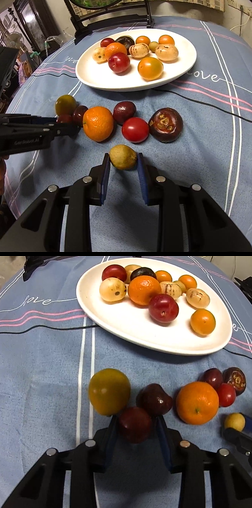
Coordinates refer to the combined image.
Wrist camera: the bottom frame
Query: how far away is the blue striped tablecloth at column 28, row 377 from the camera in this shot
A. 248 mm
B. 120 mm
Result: B
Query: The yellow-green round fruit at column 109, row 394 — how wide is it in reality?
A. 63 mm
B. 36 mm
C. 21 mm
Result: B
